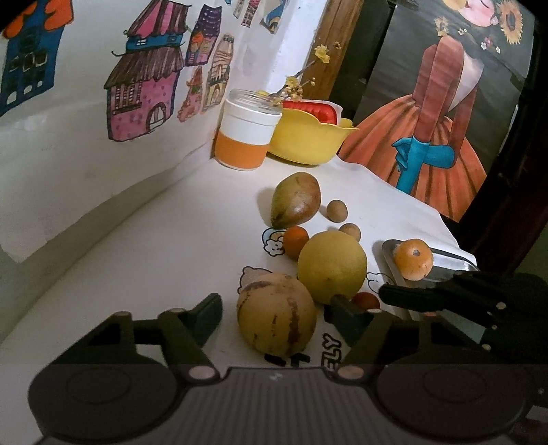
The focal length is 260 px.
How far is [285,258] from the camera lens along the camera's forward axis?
0.763ft

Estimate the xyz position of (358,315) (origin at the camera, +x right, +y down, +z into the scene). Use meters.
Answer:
(0.039, 0.036, 0.111)

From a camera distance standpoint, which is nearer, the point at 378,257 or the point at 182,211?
the point at 182,211

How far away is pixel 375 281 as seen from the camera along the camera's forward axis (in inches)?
9.66

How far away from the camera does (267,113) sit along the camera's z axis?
31.3 cm

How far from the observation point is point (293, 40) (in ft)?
1.509

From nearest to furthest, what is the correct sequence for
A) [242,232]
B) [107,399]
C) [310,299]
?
[107,399] < [310,299] < [242,232]

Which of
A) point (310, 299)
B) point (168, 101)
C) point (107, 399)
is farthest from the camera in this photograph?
point (168, 101)

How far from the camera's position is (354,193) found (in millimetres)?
431

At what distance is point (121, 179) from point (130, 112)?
5.1cm

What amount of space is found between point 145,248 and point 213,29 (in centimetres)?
21.4

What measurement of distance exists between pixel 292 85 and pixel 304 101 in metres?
0.080

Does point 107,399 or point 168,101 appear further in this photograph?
point 168,101

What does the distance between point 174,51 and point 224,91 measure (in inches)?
6.23

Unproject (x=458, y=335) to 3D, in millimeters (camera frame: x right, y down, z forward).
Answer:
(68, 36, 71)

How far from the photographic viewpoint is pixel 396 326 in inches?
3.50

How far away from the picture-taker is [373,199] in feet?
1.445

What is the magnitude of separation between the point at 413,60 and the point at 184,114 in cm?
78.1

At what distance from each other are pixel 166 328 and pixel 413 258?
24.9 cm

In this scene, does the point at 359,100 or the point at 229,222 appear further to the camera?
the point at 359,100

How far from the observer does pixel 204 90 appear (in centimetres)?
23.2

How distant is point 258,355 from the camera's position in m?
0.147

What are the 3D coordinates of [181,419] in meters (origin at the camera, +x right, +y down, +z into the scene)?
(-0.020, 0.039, 0.041)
